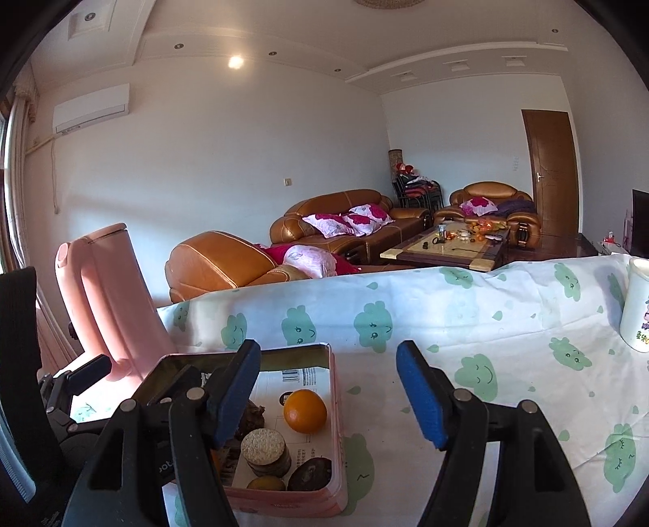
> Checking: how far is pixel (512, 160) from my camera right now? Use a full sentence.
From where the picture was taken, pixel (512, 160) is about 2.84 meters away.
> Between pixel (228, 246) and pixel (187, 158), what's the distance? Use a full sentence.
The vector from pixel (228, 246) to pixel (187, 158) has a length of 1.46 meters.
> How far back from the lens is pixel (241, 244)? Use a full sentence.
From where the picture was taken, pixel (241, 244) is about 1.25 meters away.
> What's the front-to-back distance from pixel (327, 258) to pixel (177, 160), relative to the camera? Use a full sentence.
Along the viewing axis, pixel (177, 160) lies beyond pixel (327, 258) by 0.43 meters.
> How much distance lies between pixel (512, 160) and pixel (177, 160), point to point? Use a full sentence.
Measured point to point, pixel (512, 160) and pixel (177, 160) are 4.55 meters apart.
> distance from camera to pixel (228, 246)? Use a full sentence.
Pixel (228, 246) lies at roughly 1.22 meters from the camera.
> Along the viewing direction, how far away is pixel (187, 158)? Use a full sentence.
From the lens, pixel (187, 158) is about 1.91 meters away.
